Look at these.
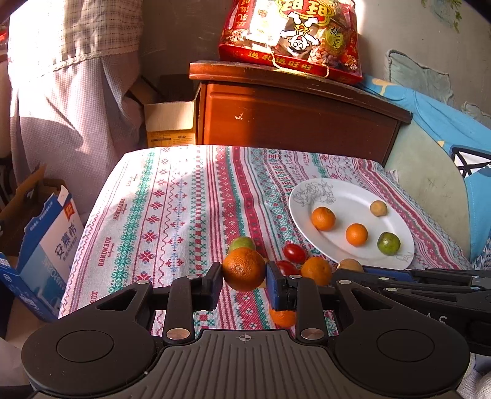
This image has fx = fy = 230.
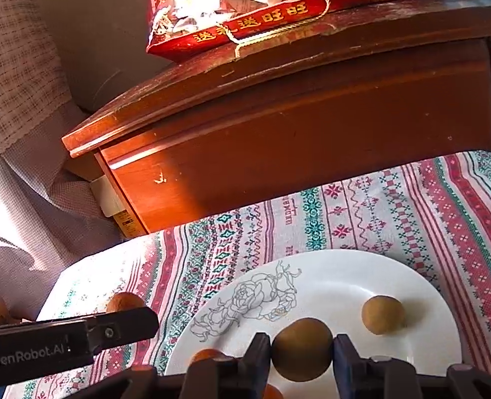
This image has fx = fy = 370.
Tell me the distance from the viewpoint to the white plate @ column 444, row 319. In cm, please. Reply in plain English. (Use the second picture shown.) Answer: Maybe 19.6 cm.
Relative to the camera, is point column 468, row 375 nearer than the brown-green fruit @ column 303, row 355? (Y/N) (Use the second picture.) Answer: Y
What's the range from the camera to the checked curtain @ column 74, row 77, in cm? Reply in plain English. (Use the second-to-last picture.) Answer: Approximately 30.7 cm.
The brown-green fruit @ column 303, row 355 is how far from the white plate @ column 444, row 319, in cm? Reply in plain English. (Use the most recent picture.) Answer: The distance is about 12.6 cm.
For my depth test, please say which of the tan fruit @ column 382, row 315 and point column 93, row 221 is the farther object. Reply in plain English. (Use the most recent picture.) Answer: Point column 93, row 221 is farther.
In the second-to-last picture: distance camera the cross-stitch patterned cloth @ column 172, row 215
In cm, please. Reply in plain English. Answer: Approximately 27.7 cm.
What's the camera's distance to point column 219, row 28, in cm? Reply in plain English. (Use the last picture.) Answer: About 51.1 cm from the camera.
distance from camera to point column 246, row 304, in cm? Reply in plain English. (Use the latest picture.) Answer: 28.6 cm, roughly.
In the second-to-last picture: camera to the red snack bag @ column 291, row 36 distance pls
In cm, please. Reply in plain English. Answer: Somewhere near 44.5 cm.
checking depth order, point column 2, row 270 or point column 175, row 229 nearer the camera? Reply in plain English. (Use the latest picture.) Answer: Point column 175, row 229 sits closer.
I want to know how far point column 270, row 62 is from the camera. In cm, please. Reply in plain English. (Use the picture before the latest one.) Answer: Estimated at 51.6 cm.
